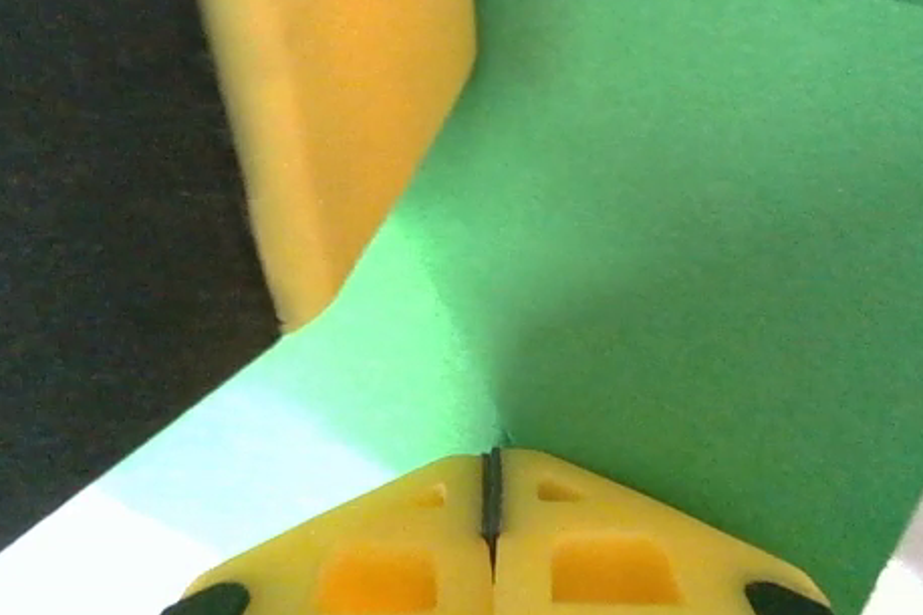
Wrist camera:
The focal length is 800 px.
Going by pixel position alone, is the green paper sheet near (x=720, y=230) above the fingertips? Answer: Yes.
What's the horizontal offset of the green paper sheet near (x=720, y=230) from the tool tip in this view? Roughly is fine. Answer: Should be 0.02 m to the right.
